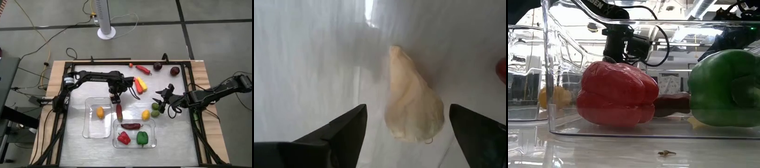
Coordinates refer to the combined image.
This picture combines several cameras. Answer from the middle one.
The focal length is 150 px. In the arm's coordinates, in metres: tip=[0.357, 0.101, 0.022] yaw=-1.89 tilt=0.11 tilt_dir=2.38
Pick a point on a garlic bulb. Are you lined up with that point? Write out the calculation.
Garlic bulb: at (412, 105)
Where the gripper would land: (408, 111)
Error right in the image ≈ 0.003 m
Error up in the image ≈ 0.004 m
Image right, in the arm's axes = (cos(yaw), sin(yaw)) = (cos(-1.89), sin(-1.89)) = (-0.314, -0.949)
Image up, in the arm's axes = (-sin(yaw), cos(yaw)) = (0.949, -0.314)
Move = error right · image right + error up · image up = 0.003 · (-0.314, -0.949) + 0.004 · (0.949, -0.314) = (0.003, -0.004) m
New position = tip + move = (0.357, 0.101) + (0.003, -0.004) = (0.360, 0.097) m
Length of the move = √(0.003² + (-0.004)²) = 0.005 m
Lined up (within 0.02 m)? 0.005 < 0.02, so yes
